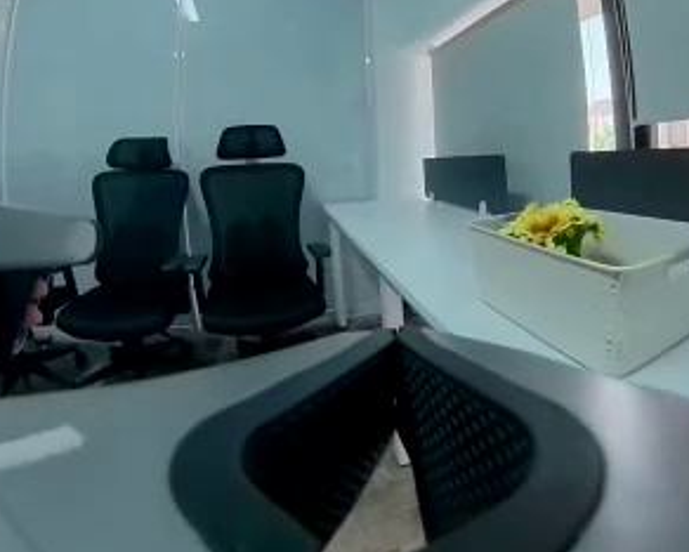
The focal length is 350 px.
(1) The surface at (x=470, y=60) is it farther from camera than the basket at pixel (x=617, y=288)? (Y/N)
Solution: Y
(2) which one is more distant the surface at (x=609, y=27) or the flowers at pixel (x=558, y=227)
Solution: the surface at (x=609, y=27)
(3) What's the camera's distance to the surface at (x=140, y=211)? A rough figure will do.
Solution: 6 feet
(4) Please report the distance between the lens and the surface at (x=428, y=5). A rough figure will do.
Solution: 5 feet
(5) What distance separates the surface at (x=159, y=90) from the camera? A rough figure will do.
Solution: 6 feet
(6) Estimate depth: the surface at (x=163, y=112). A rough figure will do.
Solution: 6 feet
(7) Check whether the distance from the camera to the surface at (x=567, y=267) exceeds 0.65 feet. (Y/N)
Solution: Y
